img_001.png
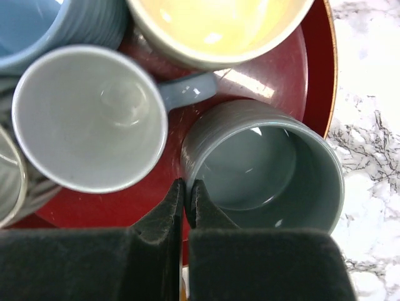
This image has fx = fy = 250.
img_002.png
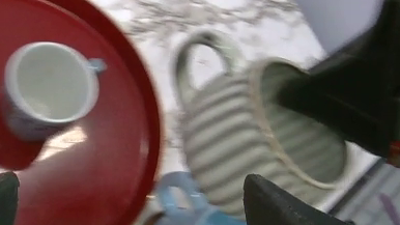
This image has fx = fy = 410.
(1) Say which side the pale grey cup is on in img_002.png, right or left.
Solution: Left.
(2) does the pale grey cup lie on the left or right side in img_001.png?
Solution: Left.
